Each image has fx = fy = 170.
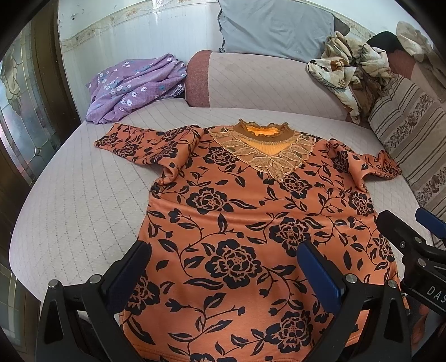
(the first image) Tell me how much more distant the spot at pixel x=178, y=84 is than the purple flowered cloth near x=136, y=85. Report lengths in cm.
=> 8.9
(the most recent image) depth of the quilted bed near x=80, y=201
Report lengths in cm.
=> 28.6
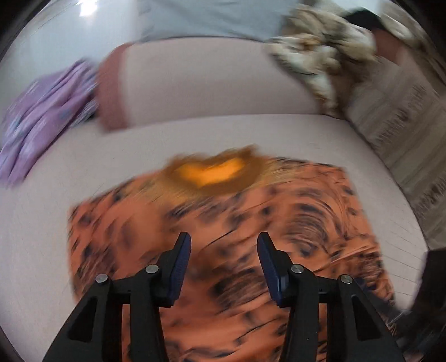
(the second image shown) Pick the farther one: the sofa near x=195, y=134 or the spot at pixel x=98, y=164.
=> sofa near x=195, y=134
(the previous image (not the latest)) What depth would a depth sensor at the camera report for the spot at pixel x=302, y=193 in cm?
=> 31.1
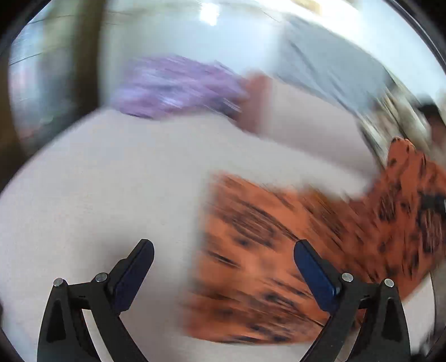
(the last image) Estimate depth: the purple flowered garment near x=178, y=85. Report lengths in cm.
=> 49.1
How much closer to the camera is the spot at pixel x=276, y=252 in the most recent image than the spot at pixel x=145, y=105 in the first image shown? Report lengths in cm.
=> 40.3
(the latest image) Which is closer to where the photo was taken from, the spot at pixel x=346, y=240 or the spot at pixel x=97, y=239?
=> spot at pixel x=97, y=239
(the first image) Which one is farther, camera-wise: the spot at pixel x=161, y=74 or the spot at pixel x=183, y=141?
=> spot at pixel x=161, y=74
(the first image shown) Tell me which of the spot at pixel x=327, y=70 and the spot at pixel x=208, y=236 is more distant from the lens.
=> spot at pixel x=327, y=70
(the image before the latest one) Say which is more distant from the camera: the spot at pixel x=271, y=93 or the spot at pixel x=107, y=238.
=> spot at pixel x=271, y=93
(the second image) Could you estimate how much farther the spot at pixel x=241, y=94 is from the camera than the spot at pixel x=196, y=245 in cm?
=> 23.7
